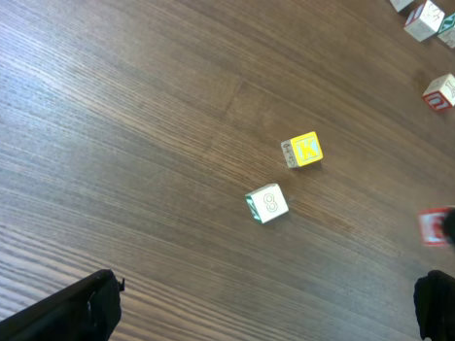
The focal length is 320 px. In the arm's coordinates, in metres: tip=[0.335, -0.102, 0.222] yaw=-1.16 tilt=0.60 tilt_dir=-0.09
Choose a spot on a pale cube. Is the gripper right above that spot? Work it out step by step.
Pale cube: at (425, 18)
Spot straight below the gripper: (199, 222)
Offset right in the image ≈ 0.257 m
Offset up in the image ≈ 0.242 m
Image right, in the arm's axes = (cos(yaw), sin(yaw)) = (cos(-1.16), sin(-1.16)) = (0.399, -0.917)
Image up, in the arm's axes = (-sin(yaw), cos(yaw)) = (0.917, 0.399)
Move = offset right × image right + offset up × image up = 0.257 × (0.399, -0.917) + 0.242 × (0.917, 0.399) = (0.324, -0.139) m
Goal = tip + move = (0.335, -0.102) + (0.324, -0.139) = (0.659, -0.241) m
Length of the move = √(0.324² + (-0.139)²) = 0.353 m
Lined up (within 0.02 m)? 0.353 ≥ 0.02, so no
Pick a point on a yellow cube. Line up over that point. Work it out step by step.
Yellow cube: at (302, 147)
Spot straight below the gripper: (199, 222)
Offset right in the image ≈ 0.098 m
Offset up in the image ≈ 0.077 m
Image right, in the arm's axes = (cos(yaw), sin(yaw)) = (cos(-1.16), sin(-1.16)) = (0.399, -0.917)
Image up, in the arm's axes = (-sin(yaw), cos(yaw)) = (0.917, 0.399)
Move = offset right × image right + offset up × image up = 0.098 × (0.399, -0.917) + 0.077 × (0.917, 0.399) = (0.110, -0.059) m
Goal = tip + move = (0.335, -0.102) + (0.110, -0.059) = (0.445, -0.161) m
Length of the move = √(0.110² + (-0.059)²) = 0.125 m
Lined up before the move (within 0.02 m)? 0.125 ≥ 0.02, so no
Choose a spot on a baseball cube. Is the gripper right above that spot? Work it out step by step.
Baseball cube: at (442, 93)
Spot straight below the gripper: (199, 222)
Offset right in the image ≈ 0.282 m
Offset up in the image ≈ 0.153 m
Image right, in the arm's axes = (cos(yaw), sin(yaw)) = (cos(-1.16), sin(-1.16)) = (0.399, -0.917)
Image up, in the arm's axes = (-sin(yaw), cos(yaw)) = (0.917, 0.399)
Move = offset right × image right + offset up × image up = 0.282 × (0.399, -0.917) + 0.153 × (0.917, 0.399) = (0.253, -0.198) m
Goal = tip + move = (0.335, -0.102) + (0.253, -0.198) = (0.588, -0.300) m
Length of the move = √(0.253² + (-0.198)²) = 0.321 m
Lined up (within 0.02 m)? 0.321 ≥ 0.02, so no
